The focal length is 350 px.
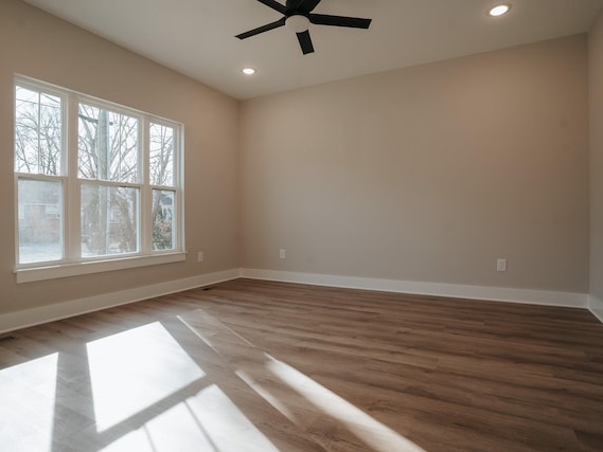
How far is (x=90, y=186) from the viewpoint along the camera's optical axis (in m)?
3.39

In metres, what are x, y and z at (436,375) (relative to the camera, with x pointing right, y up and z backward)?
(0.75, -0.83, -1.94)

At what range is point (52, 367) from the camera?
204 centimetres

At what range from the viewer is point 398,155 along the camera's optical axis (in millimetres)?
4186

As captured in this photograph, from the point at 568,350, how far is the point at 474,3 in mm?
2744

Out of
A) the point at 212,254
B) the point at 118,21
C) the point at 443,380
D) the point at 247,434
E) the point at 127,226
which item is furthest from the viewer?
the point at 212,254

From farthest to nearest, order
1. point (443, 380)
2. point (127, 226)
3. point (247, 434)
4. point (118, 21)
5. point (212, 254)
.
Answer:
point (212, 254) > point (127, 226) > point (118, 21) > point (443, 380) > point (247, 434)

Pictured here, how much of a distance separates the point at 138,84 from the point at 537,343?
435 centimetres

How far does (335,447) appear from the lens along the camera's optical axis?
132cm

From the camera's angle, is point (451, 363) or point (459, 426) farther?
point (451, 363)

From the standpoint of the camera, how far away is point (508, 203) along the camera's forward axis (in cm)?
366

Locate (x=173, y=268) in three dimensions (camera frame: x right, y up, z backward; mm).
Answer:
(-1546, -511, -4243)

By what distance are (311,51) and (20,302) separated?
10.4 feet

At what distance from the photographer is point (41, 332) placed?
8.80 feet

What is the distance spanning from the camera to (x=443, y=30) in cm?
330

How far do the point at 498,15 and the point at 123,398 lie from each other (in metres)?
3.96

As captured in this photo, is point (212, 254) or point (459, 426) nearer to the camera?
point (459, 426)

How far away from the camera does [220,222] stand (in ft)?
16.3

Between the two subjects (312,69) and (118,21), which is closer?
(118,21)

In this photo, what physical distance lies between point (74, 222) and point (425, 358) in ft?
10.3

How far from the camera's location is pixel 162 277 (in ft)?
13.5

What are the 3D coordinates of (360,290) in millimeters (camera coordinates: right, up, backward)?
(730, -795, -4307)

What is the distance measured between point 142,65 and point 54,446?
3686mm
